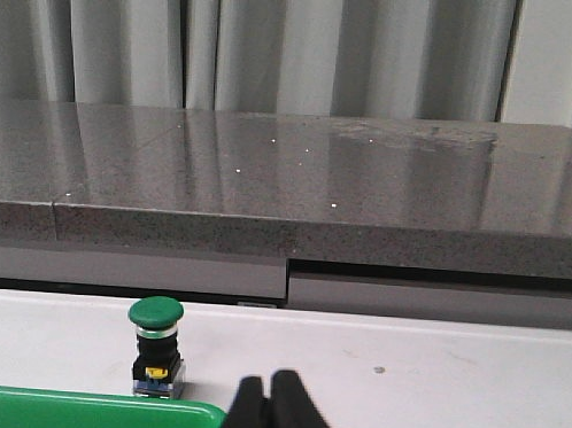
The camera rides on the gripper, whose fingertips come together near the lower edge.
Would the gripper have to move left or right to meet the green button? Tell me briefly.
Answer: Left for the green button.
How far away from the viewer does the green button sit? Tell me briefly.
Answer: The green button sits about 39.5cm away.
